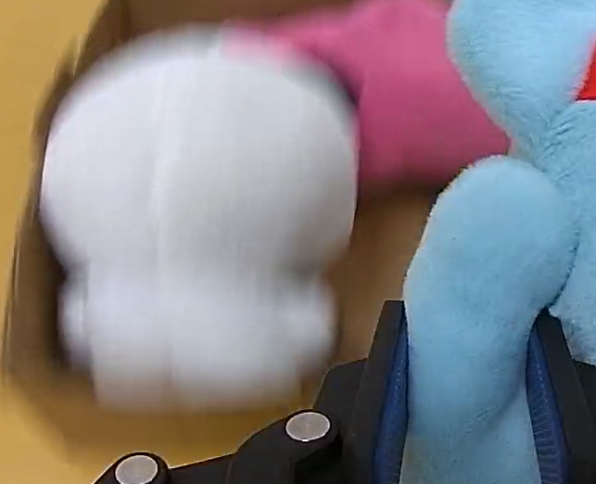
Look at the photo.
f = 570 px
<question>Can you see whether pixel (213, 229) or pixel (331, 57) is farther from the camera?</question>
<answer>Pixel (331, 57).</answer>
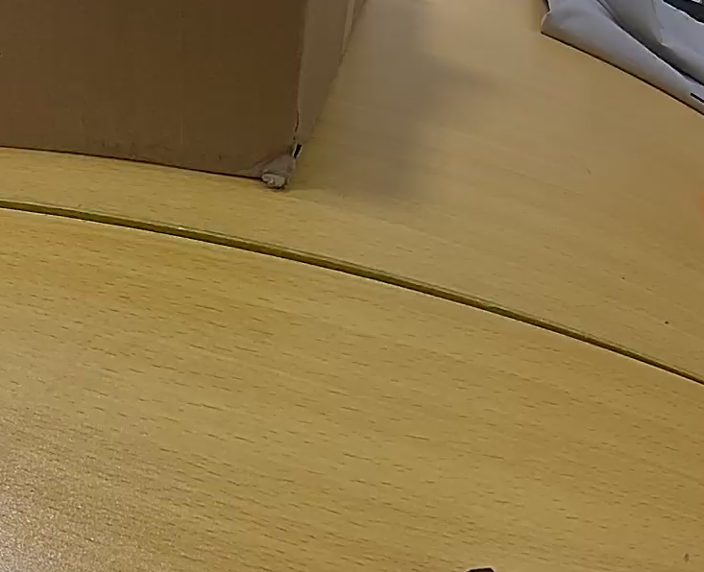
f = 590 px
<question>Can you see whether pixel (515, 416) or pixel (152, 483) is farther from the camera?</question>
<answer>Pixel (515, 416).</answer>
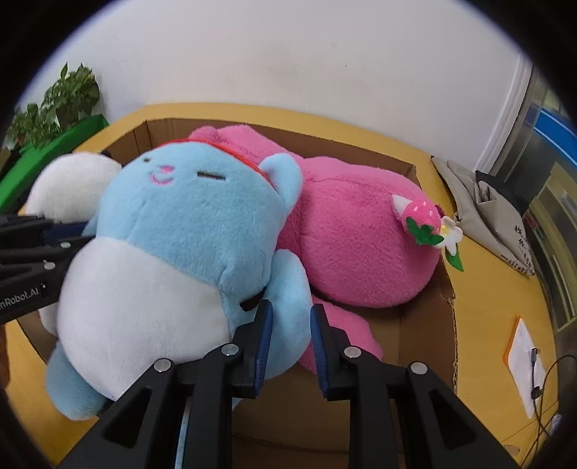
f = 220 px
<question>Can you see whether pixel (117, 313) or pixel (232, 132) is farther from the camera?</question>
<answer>Pixel (232, 132).</answer>
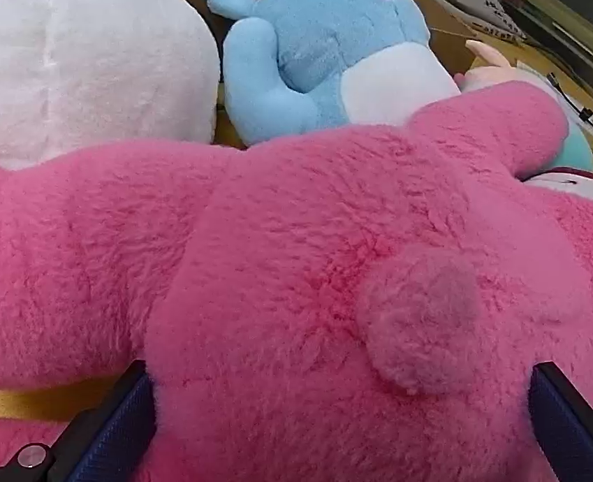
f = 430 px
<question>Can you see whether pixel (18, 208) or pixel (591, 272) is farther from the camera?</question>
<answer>Pixel (591, 272).</answer>
